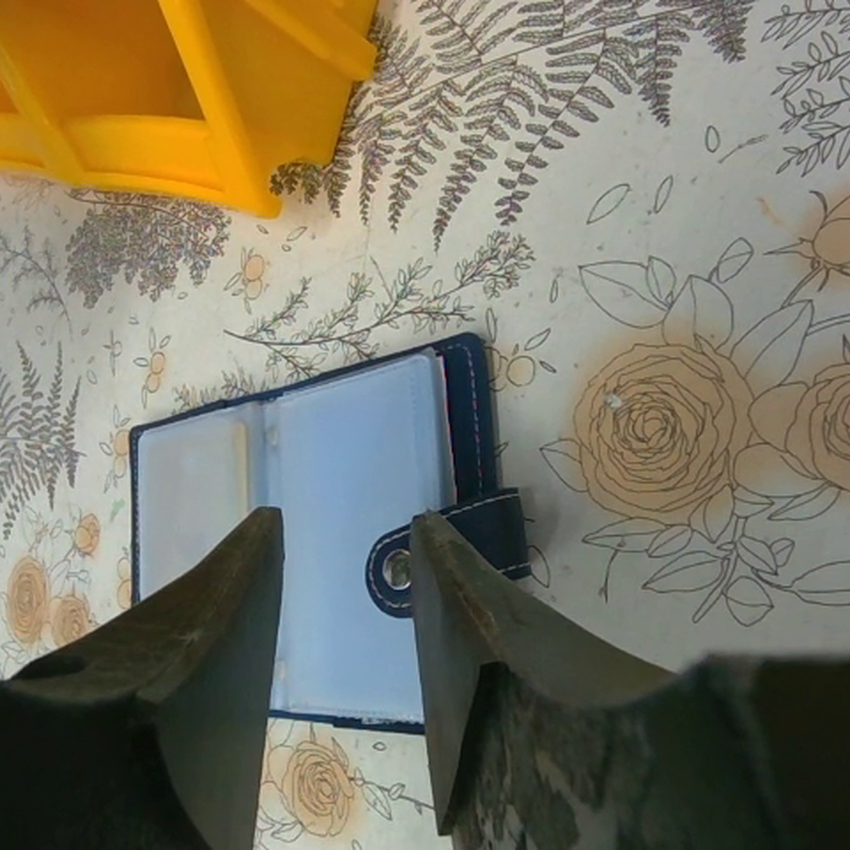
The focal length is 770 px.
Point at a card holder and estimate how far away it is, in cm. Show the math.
Pixel: (360, 447)
Edges: (290, 388), (367, 724)
Size in pixels = sqrt((367 - 290)^2 + (724 - 388)^2) = 345 px
Real size ≈ 10.1 cm
Depth = focal length * real size / size in pixels = 770 * 10.1 / 345 = 22.5 cm
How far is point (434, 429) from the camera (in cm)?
20.2
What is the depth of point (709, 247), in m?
0.171
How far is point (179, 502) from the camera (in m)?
0.268
